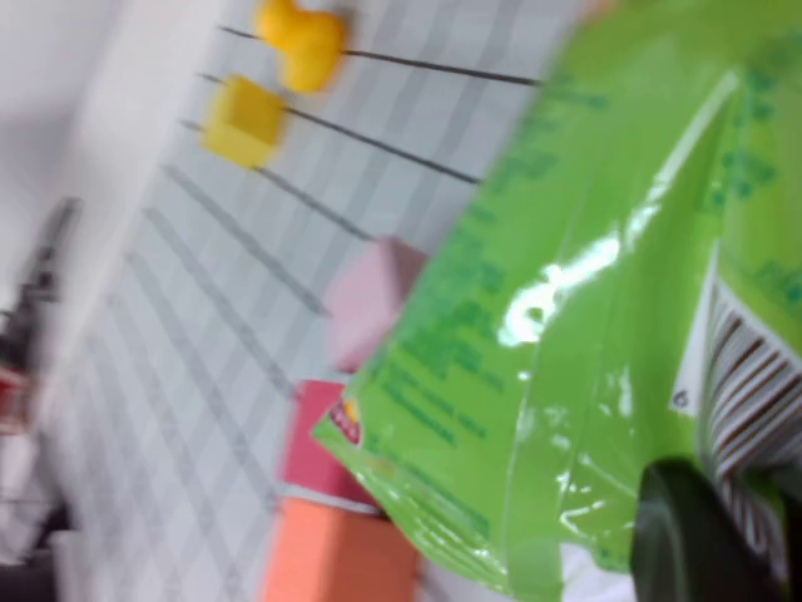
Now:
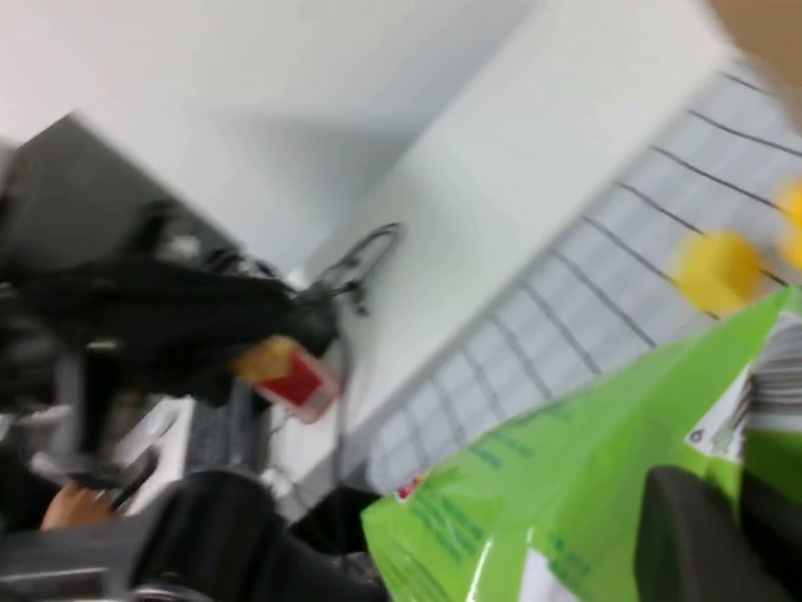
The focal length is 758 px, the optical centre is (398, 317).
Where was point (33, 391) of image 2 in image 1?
out of view
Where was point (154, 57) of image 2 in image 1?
out of view
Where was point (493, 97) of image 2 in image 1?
[121, 37]
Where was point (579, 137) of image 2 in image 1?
[175, 45]
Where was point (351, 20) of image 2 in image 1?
out of view
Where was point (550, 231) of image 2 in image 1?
[160, 147]
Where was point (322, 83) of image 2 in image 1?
out of view
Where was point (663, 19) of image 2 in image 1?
out of view
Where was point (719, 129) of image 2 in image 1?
out of view
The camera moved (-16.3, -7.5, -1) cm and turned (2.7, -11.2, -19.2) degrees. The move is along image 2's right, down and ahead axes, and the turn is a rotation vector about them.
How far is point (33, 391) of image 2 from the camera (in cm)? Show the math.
In image 1: out of view, so can't triangulate
Depth by eye ≈ 32.6 cm
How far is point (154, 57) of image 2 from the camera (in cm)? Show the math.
In image 1: out of view, so can't triangulate
Depth by eye ≈ 115.9 cm
